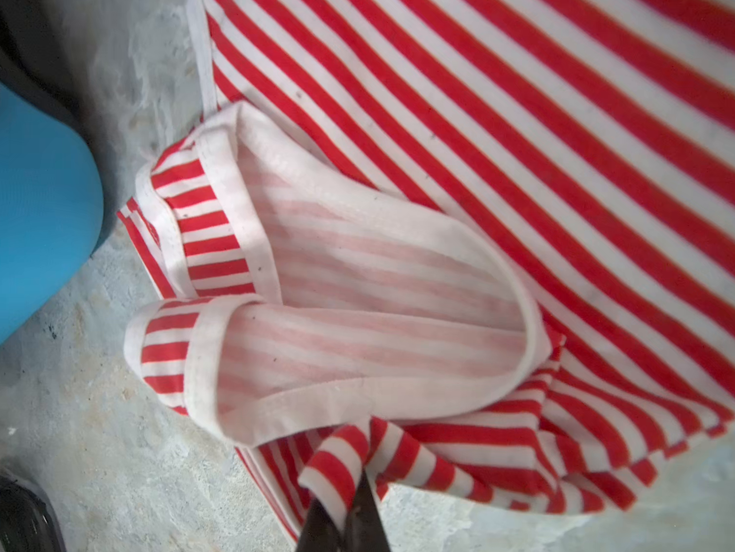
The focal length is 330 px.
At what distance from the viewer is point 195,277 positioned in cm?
14.7

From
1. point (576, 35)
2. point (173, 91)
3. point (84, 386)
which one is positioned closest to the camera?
point (576, 35)

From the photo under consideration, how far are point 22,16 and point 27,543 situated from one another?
39.8cm

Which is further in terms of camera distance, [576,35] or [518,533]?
[518,533]

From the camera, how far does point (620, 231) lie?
4.05 inches

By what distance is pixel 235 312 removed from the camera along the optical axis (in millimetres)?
110

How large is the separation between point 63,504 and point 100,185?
314 millimetres

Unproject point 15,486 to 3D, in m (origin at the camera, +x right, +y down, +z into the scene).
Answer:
(-0.353, 0.196, 0.282)

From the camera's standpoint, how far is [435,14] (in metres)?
0.109

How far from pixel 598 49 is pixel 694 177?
0.040 m

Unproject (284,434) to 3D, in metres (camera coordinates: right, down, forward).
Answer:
(-0.028, 0.050, 0.106)

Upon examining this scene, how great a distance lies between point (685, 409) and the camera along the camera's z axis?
102 mm

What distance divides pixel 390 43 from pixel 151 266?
15.0 centimetres

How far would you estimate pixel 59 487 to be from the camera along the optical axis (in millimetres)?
274

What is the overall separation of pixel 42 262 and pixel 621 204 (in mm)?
231

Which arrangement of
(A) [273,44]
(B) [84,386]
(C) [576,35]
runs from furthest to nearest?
(B) [84,386]
(A) [273,44]
(C) [576,35]

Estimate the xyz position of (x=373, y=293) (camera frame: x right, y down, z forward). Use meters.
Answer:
(0.001, 0.007, 0.128)

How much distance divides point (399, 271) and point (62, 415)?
1.033ft

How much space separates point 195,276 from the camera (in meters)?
0.147

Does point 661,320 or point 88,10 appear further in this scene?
point 88,10

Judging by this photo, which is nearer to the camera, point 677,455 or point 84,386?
point 677,455

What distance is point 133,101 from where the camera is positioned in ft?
0.521

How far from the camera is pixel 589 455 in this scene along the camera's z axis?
0.102m
